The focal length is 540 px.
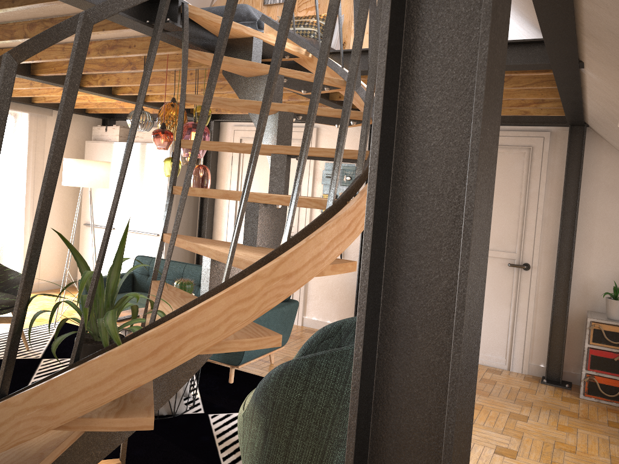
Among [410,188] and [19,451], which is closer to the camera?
[410,188]

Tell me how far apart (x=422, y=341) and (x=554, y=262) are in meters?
4.79

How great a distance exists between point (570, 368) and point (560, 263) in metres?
0.98

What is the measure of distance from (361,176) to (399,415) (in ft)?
4.86

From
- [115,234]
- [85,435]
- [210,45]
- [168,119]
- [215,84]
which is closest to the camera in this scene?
[215,84]

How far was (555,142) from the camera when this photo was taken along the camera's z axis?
4.99 m

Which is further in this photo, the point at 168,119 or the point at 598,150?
the point at 598,150

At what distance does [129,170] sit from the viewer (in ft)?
22.1

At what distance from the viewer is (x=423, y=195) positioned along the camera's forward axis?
721 millimetres

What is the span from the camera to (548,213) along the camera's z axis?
16.5 ft

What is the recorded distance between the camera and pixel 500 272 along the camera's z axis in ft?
17.1

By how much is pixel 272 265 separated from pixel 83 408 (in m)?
0.69

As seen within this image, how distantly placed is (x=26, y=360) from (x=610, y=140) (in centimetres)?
523

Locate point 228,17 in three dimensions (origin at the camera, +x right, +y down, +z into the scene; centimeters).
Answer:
(-25, -60, 167)

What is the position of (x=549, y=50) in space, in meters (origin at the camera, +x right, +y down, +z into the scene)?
(1.14, -0.76, 2.56)

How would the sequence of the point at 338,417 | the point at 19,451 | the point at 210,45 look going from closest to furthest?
1. the point at 19,451
2. the point at 338,417
3. the point at 210,45

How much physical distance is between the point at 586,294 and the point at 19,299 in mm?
4740

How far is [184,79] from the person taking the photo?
263cm

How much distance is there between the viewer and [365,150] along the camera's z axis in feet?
7.12

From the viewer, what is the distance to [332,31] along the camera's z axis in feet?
6.21

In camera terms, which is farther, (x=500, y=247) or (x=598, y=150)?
(x=500, y=247)

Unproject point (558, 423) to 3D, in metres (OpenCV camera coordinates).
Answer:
(1.85, 1.60, 3.98)

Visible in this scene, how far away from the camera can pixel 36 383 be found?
159cm
